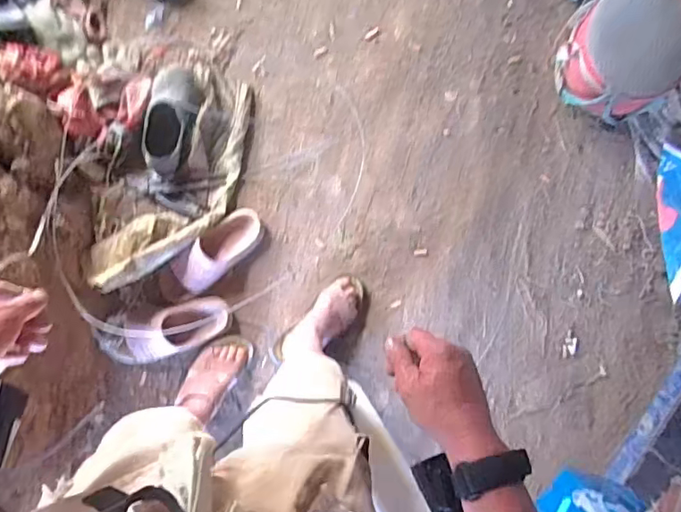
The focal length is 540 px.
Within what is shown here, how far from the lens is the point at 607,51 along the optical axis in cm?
118.7

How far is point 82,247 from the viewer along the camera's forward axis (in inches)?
45.49

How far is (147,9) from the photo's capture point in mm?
1331

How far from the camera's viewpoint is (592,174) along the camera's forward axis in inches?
53.38

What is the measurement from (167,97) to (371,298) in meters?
0.661

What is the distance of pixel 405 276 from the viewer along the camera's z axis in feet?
4.339

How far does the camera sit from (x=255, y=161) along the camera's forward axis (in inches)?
51.54

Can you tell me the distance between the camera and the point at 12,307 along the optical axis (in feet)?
1.629

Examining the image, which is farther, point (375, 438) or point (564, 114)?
point (564, 114)

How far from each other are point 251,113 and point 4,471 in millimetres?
881

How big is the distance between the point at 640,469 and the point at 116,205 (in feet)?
4.124

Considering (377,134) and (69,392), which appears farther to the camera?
(377,134)

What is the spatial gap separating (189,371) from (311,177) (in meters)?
0.537

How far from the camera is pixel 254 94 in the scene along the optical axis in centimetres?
132.4

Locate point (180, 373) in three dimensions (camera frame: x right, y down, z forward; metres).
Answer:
(-0.373, 0.276, 1.263)

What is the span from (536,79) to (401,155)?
39.2cm

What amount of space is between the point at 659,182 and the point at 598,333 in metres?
0.414

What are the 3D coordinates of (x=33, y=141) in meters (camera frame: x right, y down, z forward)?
(-0.602, -0.224, 1.093)

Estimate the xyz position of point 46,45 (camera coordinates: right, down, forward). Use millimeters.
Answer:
(-643, -460, 1225)

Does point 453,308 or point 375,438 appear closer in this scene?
point 375,438

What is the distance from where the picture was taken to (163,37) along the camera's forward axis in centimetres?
132.7
